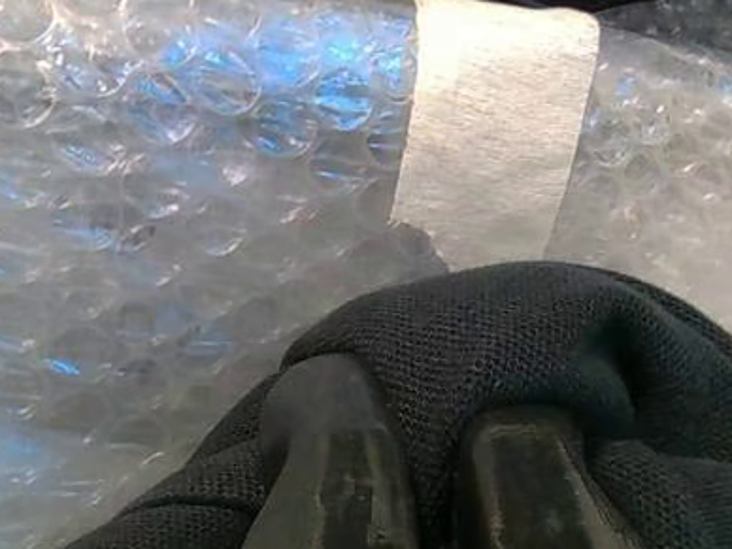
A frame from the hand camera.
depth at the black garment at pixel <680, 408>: 10.0 centimetres
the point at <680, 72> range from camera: 15.5 centimetres
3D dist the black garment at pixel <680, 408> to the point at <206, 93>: 8.0 centimetres
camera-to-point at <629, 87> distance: 14.9 centimetres
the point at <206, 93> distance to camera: 11.5 centimetres
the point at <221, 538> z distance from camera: 9.1 centimetres
